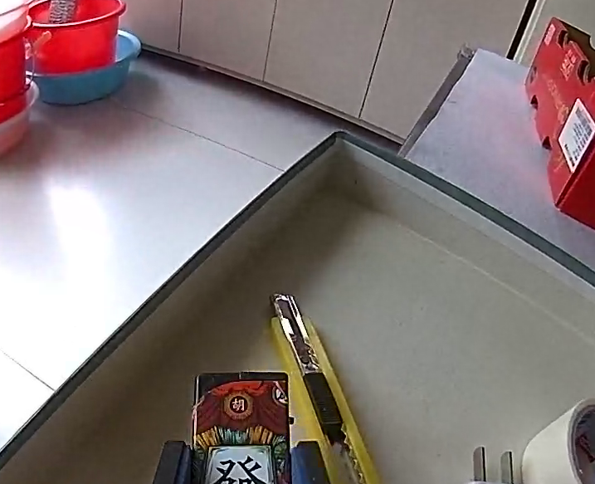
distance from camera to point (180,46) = 140.4 centimeters
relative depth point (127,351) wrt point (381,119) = -112.8 centimeters
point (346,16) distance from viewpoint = 114.6 centimeters
